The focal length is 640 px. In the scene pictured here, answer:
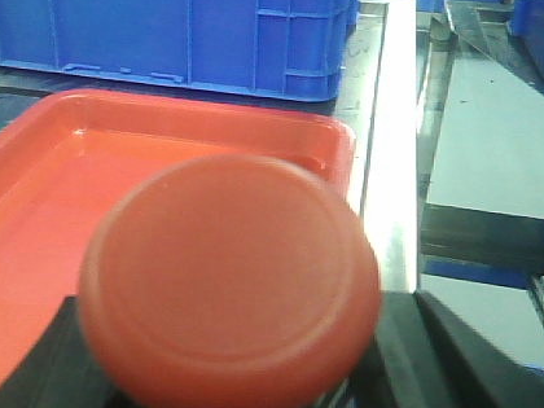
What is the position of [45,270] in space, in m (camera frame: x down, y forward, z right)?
(0.040, 0.382, -0.135)

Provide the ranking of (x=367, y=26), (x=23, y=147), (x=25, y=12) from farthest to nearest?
(x=367, y=26), (x=25, y=12), (x=23, y=147)

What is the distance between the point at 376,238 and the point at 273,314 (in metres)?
0.322

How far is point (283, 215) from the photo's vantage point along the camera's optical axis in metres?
0.091

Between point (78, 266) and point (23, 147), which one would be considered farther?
point (23, 147)

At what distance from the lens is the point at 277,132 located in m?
0.508

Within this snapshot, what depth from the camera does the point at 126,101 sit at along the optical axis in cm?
52.4

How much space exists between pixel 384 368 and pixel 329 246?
0.071 ft

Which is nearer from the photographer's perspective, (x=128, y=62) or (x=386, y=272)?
(x=386, y=272)

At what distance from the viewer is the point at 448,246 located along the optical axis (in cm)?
100.8

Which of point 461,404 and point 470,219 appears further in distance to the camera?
point 470,219

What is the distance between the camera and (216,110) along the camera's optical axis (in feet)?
1.682

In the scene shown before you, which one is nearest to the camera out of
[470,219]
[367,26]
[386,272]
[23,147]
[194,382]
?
[194,382]

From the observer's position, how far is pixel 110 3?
586 millimetres

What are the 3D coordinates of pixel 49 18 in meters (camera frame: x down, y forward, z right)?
(-0.179, 0.604, -0.214)

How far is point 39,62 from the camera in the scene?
63.3 centimetres

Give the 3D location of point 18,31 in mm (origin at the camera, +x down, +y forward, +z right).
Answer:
(-171, 618, -250)

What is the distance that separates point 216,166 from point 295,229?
0.017 m

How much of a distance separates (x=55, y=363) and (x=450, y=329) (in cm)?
5.8

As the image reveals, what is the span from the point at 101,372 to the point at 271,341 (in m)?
0.028

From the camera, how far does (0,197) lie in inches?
17.40

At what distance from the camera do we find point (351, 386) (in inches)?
4.24
